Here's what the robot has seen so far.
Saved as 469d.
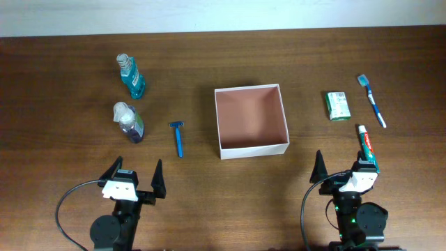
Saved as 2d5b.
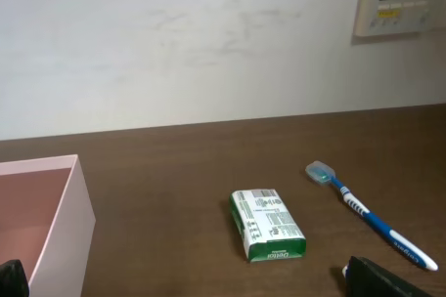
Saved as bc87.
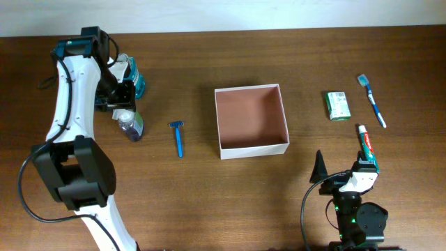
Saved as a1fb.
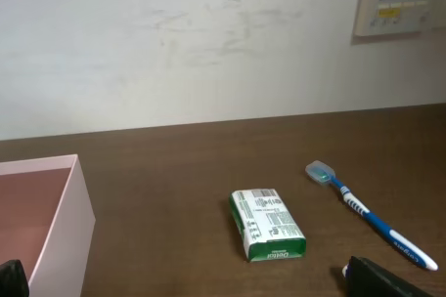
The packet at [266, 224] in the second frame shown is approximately 5.7 centimetres in width.
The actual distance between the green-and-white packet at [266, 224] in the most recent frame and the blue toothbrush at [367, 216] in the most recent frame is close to 12.1 centimetres.
